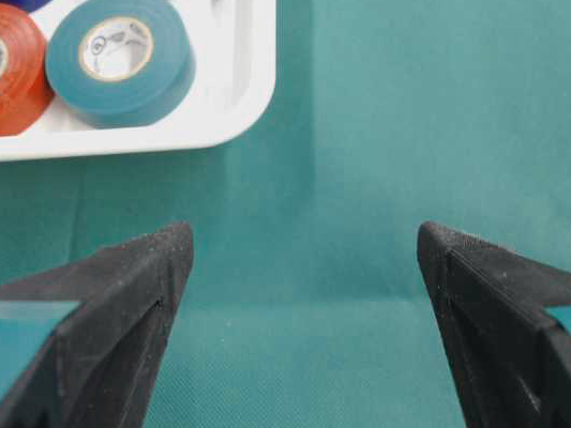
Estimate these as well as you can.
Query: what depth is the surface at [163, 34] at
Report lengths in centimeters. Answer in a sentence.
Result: The distance from the camera to the surface at [163, 34] is 33.2 cm.
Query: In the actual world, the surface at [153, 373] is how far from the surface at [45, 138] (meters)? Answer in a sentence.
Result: The 3D distance between the surface at [153, 373] and the surface at [45, 138] comes to 0.184 m.
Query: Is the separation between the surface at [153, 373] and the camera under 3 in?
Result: no
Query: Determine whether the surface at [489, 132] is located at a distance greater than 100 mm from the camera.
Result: yes
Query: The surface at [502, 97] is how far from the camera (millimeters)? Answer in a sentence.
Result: The surface at [502, 97] has a depth from the camera of 318 mm.
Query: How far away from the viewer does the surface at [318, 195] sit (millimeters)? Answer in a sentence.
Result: The surface at [318, 195] sits 311 mm from the camera.
